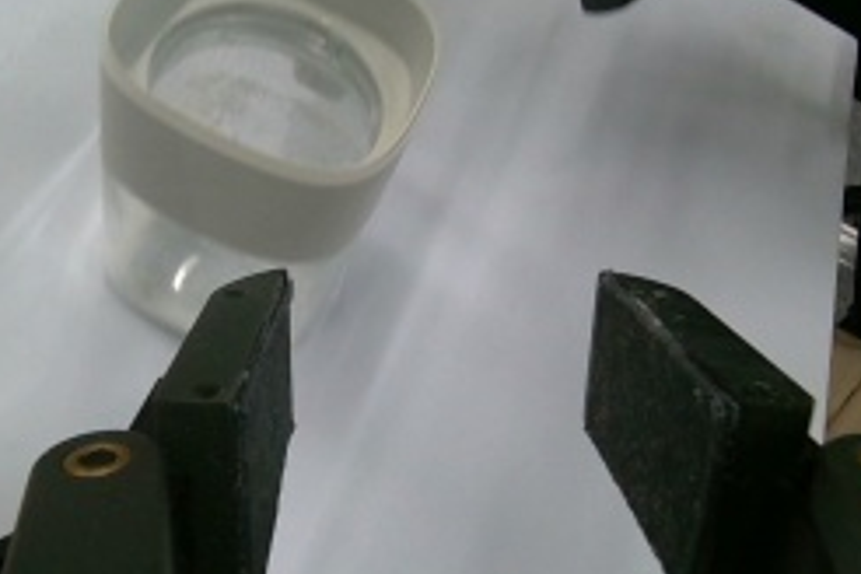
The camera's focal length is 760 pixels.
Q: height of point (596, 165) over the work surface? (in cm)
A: It's 0.0 cm up.
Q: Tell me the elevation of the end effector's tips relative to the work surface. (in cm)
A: I'd estimate 13.4 cm.
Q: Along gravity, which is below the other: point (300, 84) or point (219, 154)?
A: Point (300, 84) is lower.
